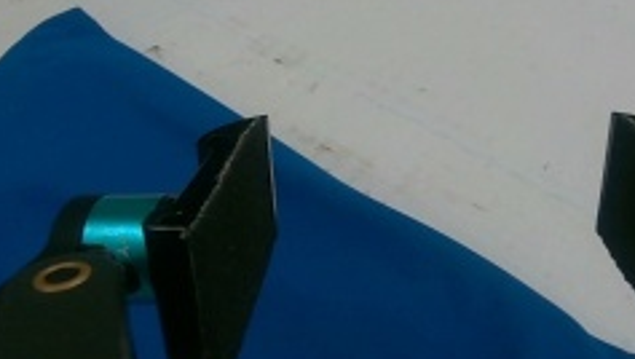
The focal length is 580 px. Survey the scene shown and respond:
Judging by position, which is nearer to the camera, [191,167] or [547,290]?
[547,290]

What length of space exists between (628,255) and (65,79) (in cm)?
29.7

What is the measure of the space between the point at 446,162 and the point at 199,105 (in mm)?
126

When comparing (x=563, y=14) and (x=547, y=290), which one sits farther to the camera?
(x=563, y=14)

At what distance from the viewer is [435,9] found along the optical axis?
34.2 cm

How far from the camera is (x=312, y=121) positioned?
11.35 inches

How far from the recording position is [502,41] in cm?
31.5

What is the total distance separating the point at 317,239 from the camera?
0.235 metres

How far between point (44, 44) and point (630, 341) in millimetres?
327

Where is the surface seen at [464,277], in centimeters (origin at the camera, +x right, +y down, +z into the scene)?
(5.4, 3.6, 21.1)

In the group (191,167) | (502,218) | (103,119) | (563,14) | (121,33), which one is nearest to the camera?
(502,218)

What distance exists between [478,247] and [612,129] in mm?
135

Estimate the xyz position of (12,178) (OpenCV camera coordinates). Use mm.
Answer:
(-138, -1, 280)

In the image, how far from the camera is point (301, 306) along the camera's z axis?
0.714ft

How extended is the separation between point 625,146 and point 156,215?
75 millimetres

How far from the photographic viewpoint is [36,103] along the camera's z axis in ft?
1.014

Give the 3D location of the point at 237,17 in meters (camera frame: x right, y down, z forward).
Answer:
(-0.048, -0.099, 0.358)

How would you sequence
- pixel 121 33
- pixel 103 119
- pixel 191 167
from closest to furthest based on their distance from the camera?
1. pixel 191 167
2. pixel 103 119
3. pixel 121 33

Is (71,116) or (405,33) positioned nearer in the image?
(71,116)

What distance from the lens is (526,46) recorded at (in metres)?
0.309

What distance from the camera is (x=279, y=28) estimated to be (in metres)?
0.345

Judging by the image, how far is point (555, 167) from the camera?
250 mm

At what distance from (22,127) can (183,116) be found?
79mm
